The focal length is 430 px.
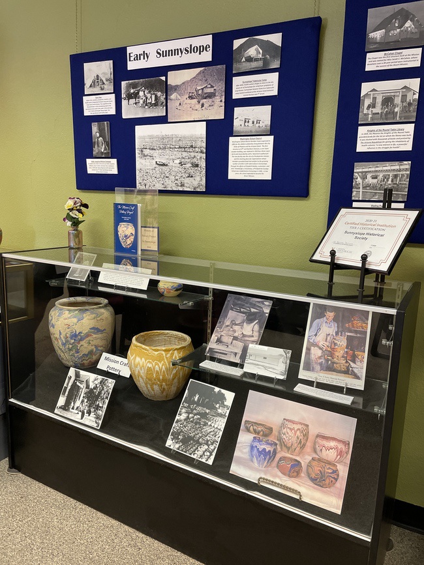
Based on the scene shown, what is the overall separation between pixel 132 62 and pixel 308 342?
163 centimetres

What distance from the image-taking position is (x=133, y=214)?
2.01 metres

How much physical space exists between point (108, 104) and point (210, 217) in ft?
2.71

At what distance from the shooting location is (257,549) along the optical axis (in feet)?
5.01

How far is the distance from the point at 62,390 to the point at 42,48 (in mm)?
1890

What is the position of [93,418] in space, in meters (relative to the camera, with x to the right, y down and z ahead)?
(-0.51, 0.59, 1.87)

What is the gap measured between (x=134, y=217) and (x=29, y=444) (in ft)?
3.92

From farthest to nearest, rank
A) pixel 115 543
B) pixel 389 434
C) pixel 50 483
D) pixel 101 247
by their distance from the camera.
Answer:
pixel 101 247
pixel 50 483
pixel 115 543
pixel 389 434

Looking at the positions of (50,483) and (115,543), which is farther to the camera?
(50,483)

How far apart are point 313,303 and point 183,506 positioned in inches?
37.6

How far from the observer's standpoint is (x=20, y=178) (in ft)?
8.73

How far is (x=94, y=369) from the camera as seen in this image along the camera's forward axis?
2014 mm

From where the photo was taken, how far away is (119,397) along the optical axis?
1.96m

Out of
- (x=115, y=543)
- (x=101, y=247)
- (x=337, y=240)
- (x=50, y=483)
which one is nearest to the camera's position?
(x=337, y=240)

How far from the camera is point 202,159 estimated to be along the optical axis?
2055 millimetres

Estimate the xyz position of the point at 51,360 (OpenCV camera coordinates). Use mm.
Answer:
(-775, 379, 2098)

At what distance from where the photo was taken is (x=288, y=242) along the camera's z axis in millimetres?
1946

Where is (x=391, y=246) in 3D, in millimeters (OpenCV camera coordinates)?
(554, -113, 1342)

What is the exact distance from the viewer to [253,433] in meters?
1.61

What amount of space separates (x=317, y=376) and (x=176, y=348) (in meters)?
0.61

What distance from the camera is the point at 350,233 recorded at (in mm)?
1454

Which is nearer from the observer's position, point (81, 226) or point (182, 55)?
point (182, 55)

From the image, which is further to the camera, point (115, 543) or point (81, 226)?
point (81, 226)
